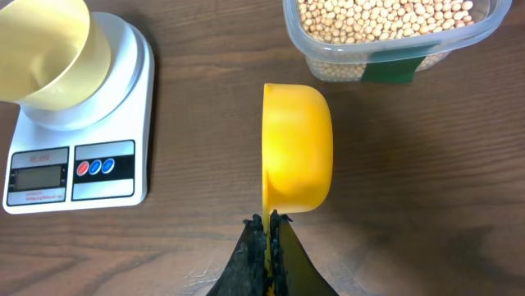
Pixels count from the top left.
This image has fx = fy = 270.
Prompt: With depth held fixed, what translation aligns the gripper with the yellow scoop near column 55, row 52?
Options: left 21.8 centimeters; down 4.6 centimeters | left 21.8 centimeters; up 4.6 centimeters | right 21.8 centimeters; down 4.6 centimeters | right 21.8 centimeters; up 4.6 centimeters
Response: left 21.8 centimeters; up 4.6 centimeters

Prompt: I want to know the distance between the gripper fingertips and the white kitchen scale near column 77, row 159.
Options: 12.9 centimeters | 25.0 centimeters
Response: 25.0 centimeters

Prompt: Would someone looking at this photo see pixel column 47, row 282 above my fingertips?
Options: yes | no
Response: no

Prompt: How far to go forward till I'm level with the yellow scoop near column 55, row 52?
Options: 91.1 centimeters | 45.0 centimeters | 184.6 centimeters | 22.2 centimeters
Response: 22.2 centimeters

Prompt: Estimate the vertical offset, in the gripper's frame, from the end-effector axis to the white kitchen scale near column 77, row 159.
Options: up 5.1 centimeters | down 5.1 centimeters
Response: down 5.1 centimeters

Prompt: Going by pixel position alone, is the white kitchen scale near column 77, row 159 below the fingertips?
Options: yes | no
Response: no

